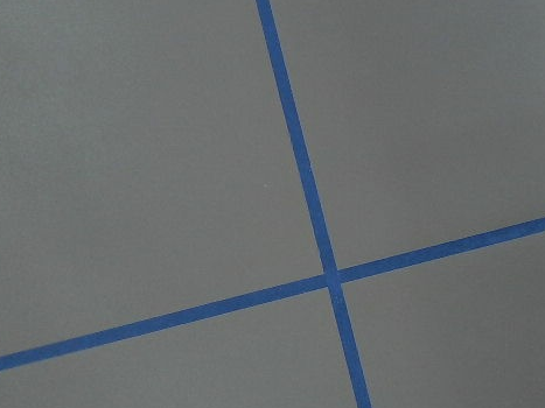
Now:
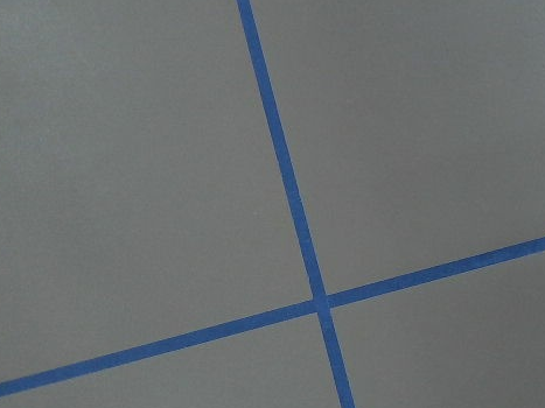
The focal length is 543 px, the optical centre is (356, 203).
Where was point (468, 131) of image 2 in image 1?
[485, 103]
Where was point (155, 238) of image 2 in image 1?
[163, 209]
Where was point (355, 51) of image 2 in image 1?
[369, 20]
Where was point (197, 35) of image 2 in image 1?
[207, 2]
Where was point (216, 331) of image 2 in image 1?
[224, 305]
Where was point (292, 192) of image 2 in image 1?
[303, 165]
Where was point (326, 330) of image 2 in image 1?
[336, 305]
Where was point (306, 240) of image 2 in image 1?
[317, 214]
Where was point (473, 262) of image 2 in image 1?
[488, 238]
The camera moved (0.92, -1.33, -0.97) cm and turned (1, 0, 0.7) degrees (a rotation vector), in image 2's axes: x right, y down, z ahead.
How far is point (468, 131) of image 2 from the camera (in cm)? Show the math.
In image 1: (485, 103)
Lens distortion: small
Corrected for the turn = (485, 103) rotated by (-1, 0, -0.7) degrees = (483, 111)
Disparity in y = 111 − 131 = -20 px
Pixels from centre = 111 − 203 = -92 px
Depth = (focal length × move down − pixels from centre × move ahead) ÷ disparity = (543 × (-1.33) − (-92) × (-0.97)) ÷ (-20) = (-722.19 − 89.24) ÷ (-20) = -811.43 ÷ (-20) = 40.6 cm
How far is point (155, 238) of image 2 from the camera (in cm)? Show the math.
In image 1: (163, 209)
Lens distortion: small
Corrected for the turn = (163, 209) rotated by (-1, 0, -0.7) degrees = (163, 221)
Disparity in y = 221 − 238 = -17 px
Pixels from centre = 221 − 203 = 18 px
Depth = (focal length × move down − pixels from centre × move ahead) ÷ disparity = (543 × (-1.33) − 18 × (-0.97)) ÷ (-17) = (-722.19 − (-17.46)) ÷ (-17) = -704.73 ÷ (-17) = 41.5 cm
